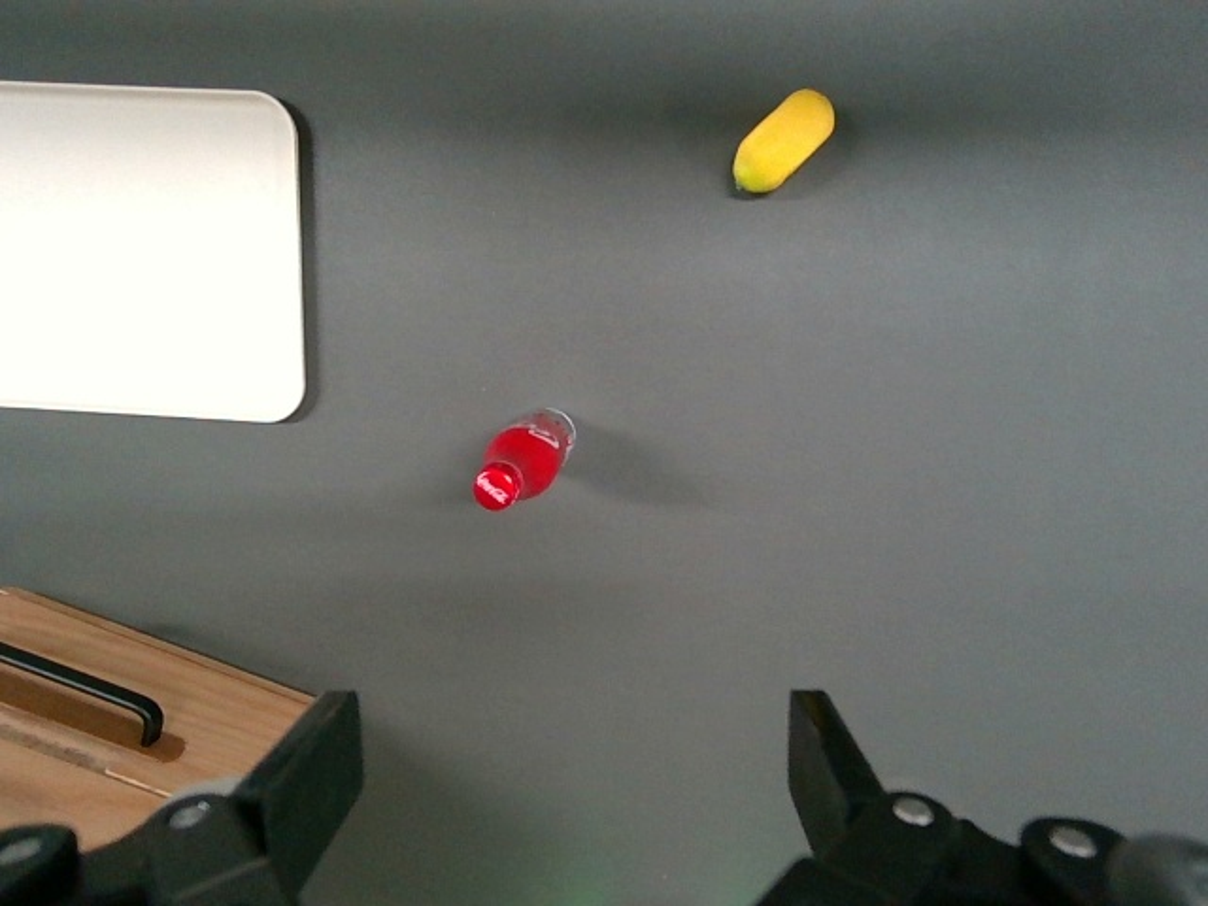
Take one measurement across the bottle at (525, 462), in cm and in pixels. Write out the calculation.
Physical size ≈ 5.2 cm
Endpoints: (497, 434), (548, 485)
Size in the image = sqrt((548 - 497)^2 + (485 - 434)^2) = 72 px
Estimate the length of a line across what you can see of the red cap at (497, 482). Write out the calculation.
Physical size ≈ 3.0 cm
Endpoints: (497, 463), (497, 510)
Size in the image = 510 - 463 = 47 px
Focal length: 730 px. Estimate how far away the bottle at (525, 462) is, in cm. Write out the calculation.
Depth = focal length * physical size / size in the image = 730 * 5.2 / 72 = 52.7 cm
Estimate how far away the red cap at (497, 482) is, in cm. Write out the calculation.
Depth = focal length * physical size / size in the image = 730 * 3.0 / 47 = 46.6 cm
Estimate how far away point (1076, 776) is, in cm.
65.6
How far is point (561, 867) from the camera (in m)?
0.70
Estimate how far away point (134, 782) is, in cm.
56.5
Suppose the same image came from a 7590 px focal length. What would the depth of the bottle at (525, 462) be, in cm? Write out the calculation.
Depth = focal length * physical size / size in the image = 7590 * 5.2 / 72 = 548.2 cm
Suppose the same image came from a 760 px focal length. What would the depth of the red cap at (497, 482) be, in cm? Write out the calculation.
Depth = focal length * physical size / size in the image = 760 * 3.0 / 47 = 48.5 cm
